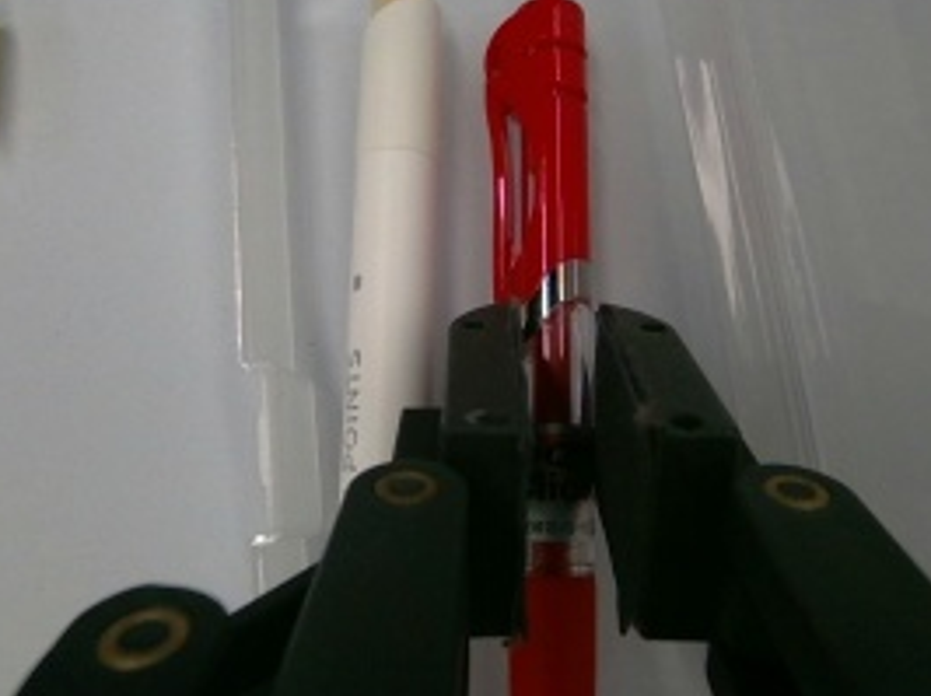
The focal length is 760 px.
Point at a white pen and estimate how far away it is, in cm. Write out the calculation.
Position in the image: (393, 232)
Edges: (355, 236), (435, 241)
Span in pixels = √((435 - 355)² + (241 - 236)²) = 80 px
Actual span ≈ 1.2 cm
Depth = focal length × actual span / span in pixels = 760 × 1.2 / 80 = 11.4 cm
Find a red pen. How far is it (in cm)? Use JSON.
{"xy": [537, 54], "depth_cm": 9.6}
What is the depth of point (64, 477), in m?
0.12
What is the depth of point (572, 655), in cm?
8.5
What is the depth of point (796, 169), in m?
0.12
